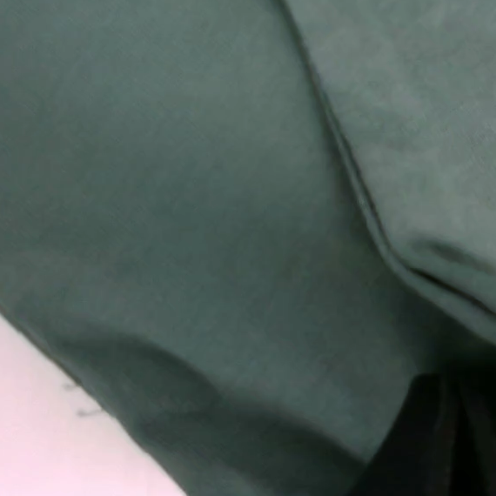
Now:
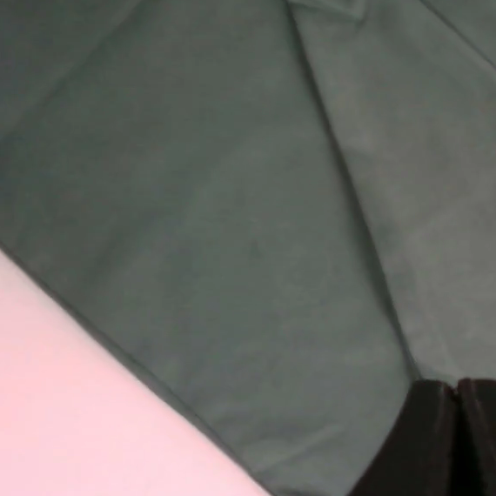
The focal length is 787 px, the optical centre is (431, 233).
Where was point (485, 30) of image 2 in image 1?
out of view
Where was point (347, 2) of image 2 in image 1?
out of view
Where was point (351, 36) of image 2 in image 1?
out of view
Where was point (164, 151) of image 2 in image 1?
out of view
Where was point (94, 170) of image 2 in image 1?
out of view
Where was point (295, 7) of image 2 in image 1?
out of view
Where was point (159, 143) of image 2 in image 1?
out of view
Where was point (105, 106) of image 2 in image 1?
out of view
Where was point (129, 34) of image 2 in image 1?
out of view
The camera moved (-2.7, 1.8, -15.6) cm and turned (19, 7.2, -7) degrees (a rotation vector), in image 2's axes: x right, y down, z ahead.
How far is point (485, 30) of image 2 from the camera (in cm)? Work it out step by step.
In image 1: out of view, so can't triangulate
Depth ≈ 28.2 cm
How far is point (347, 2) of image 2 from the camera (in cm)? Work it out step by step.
In image 1: out of view, so can't triangulate
Depth ≈ 29.9 cm
